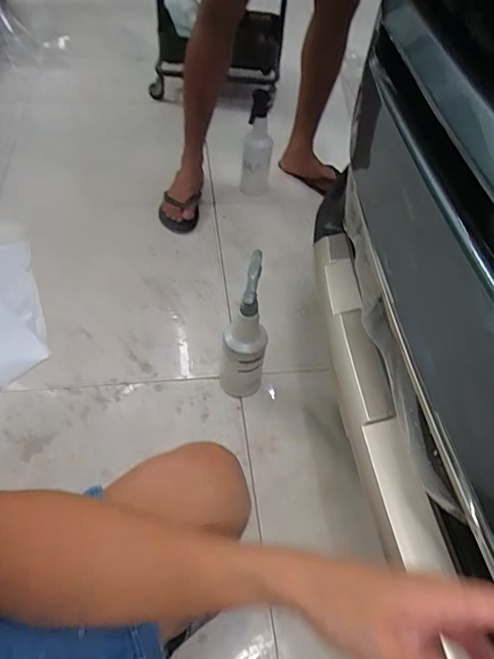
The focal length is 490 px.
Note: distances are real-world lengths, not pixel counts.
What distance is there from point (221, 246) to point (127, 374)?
0.535 m

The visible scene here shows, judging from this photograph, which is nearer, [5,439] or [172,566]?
[172,566]

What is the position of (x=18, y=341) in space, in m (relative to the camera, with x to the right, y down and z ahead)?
(-0.519, 0.028, 1.116)

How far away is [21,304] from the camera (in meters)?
1.143

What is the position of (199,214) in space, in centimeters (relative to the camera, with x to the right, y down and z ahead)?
(-13.4, -32.3, 138.5)

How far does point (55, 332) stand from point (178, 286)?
0.317 metres

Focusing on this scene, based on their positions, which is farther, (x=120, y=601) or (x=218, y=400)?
(x=218, y=400)

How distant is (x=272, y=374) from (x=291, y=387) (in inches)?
2.09

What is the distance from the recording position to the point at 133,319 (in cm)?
115.6

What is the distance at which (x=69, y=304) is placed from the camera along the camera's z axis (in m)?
1.192

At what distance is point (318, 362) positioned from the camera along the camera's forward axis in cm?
108.6

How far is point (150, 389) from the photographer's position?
1.049 meters

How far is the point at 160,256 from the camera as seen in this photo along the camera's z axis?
133.0 cm

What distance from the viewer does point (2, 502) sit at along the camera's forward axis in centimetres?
33.6

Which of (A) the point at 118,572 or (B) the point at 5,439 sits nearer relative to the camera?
(A) the point at 118,572

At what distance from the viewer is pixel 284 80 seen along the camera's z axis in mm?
1901

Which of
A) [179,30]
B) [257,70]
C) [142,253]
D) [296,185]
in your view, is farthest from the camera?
[179,30]

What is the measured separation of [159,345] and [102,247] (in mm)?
479

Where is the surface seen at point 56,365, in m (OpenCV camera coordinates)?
(-0.416, 0.078, 1.075)

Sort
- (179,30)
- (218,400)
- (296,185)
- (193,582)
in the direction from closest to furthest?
1. (193,582)
2. (218,400)
3. (296,185)
4. (179,30)

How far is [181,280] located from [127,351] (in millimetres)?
258

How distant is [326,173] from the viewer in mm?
1665

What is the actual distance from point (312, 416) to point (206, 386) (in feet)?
0.769
